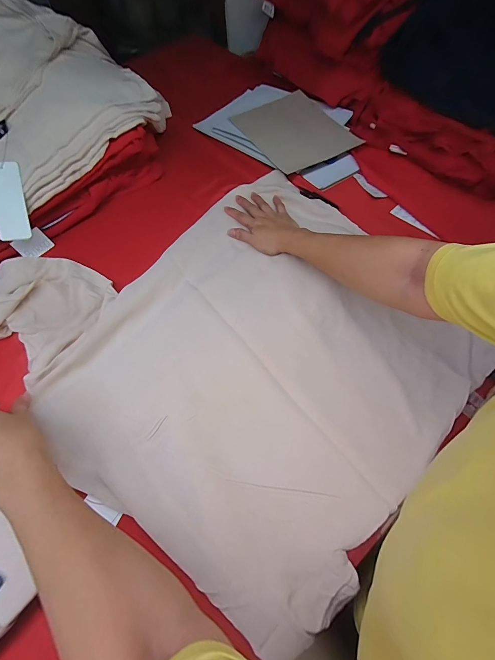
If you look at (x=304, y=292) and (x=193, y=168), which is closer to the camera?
(x=304, y=292)

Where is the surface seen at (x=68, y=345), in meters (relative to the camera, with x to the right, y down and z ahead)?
(-0.266, 0.022, 0.417)

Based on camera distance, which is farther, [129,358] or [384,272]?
[129,358]

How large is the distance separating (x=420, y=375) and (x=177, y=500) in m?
0.37

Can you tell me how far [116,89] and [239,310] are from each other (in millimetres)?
451

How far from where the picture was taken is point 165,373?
0.41m

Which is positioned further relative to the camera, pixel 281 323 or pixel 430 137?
pixel 430 137

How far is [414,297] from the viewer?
1.049ft

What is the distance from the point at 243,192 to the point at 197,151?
165 millimetres

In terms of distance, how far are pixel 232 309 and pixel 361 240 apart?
0.689 feet

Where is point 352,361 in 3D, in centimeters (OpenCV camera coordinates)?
(15.8, 4.6, 43.0)

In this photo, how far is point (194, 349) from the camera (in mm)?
423

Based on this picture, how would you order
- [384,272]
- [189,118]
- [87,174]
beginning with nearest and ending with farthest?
1. [384,272]
2. [87,174]
3. [189,118]

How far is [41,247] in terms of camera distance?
1.652 feet

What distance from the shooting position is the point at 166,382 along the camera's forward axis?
1.337ft

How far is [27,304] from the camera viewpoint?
0.45 m

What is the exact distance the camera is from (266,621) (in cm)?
30.7

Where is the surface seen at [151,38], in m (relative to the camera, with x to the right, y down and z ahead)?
(-0.370, -1.132, 1.025)

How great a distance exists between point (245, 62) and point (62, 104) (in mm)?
566

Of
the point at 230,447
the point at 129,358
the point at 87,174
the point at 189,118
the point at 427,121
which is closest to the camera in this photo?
the point at 230,447

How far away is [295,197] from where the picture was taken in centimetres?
54.2

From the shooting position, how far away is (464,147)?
513mm

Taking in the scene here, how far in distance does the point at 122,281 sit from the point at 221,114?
0.47 metres
